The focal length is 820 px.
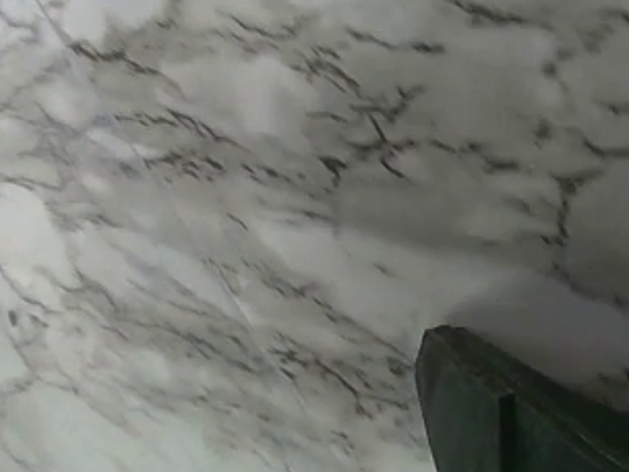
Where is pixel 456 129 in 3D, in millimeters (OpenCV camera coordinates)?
(22, -17, 133)

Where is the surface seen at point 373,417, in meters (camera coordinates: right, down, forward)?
(0.012, 0.038, 0.175)

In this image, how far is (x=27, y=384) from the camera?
0.839 feet

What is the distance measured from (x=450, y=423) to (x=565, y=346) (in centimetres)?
2.4

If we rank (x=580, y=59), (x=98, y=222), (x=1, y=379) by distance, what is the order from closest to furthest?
(x=580, y=59) < (x=98, y=222) < (x=1, y=379)

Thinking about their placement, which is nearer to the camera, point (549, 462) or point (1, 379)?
point (549, 462)

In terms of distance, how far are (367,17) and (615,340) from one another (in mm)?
65

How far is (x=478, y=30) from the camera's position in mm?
124

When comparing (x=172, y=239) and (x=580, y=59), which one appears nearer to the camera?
(x=580, y=59)

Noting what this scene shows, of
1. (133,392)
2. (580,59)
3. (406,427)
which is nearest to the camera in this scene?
(580,59)

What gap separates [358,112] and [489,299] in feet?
0.13

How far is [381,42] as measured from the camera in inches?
5.22

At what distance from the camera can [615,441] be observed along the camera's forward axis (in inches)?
3.63

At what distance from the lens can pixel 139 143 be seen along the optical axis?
0.17 meters

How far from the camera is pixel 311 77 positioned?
5.62 inches

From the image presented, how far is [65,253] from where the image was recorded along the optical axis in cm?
20.9

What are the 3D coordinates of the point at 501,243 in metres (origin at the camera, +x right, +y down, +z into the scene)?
(0.031, 0.001, 0.138)

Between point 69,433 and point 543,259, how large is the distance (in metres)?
0.18

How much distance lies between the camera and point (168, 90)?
162 millimetres

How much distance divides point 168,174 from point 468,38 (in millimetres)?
75

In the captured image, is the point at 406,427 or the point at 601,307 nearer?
the point at 601,307

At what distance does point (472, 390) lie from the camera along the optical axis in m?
0.12

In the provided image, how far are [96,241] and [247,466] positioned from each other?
70 mm
